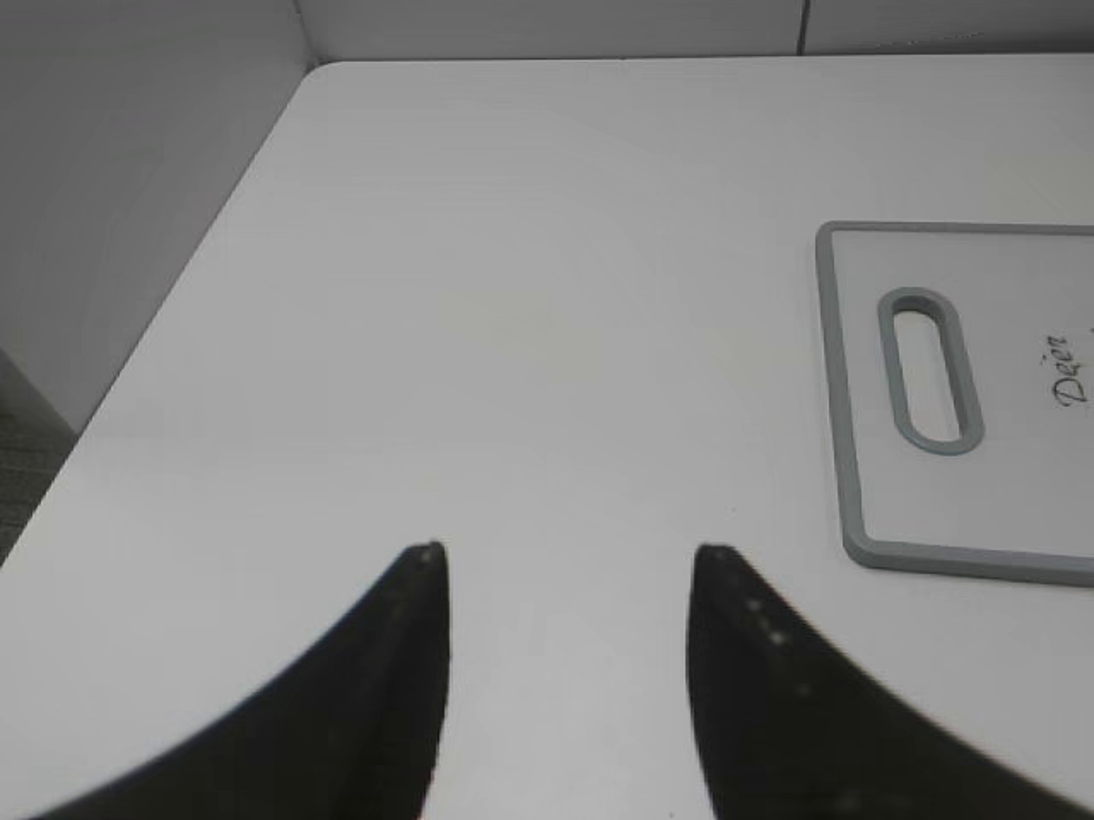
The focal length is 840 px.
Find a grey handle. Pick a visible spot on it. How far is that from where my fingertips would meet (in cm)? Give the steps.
Where the fingertips would meet: at (566, 610), depth ≈ 12.0 cm
Grey handle: at (901, 299), depth ≈ 46.0 cm
Forward = object depth - fingertip depth = 46.0 - 12.0 = 34.0 cm
Right of the fingertips ≈ 18.9 cm
Down from the fingertips ≈ -7.8 cm
Straight-line distance = √(forward² + right² + down²) = √(34.0² + 18.9² + (-7.8)²) = 39.7 cm
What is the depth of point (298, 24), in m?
0.688
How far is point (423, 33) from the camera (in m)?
0.687
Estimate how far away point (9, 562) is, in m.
0.407
